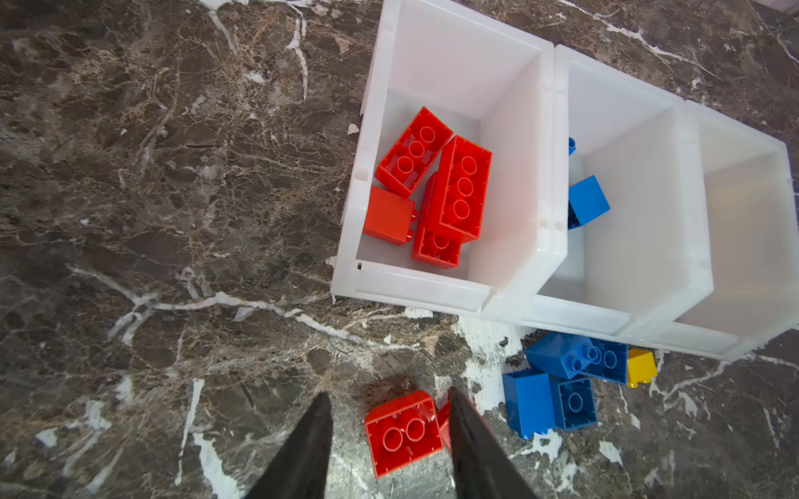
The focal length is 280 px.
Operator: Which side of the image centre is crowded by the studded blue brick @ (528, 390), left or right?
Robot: right
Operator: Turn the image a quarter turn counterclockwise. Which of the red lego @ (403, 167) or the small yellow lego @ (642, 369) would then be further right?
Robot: the small yellow lego
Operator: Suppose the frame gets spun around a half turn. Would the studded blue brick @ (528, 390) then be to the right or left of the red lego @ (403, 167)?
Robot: left
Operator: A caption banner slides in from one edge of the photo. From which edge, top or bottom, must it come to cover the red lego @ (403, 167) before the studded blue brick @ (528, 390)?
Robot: top
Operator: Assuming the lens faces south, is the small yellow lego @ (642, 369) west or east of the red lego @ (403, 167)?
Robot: west
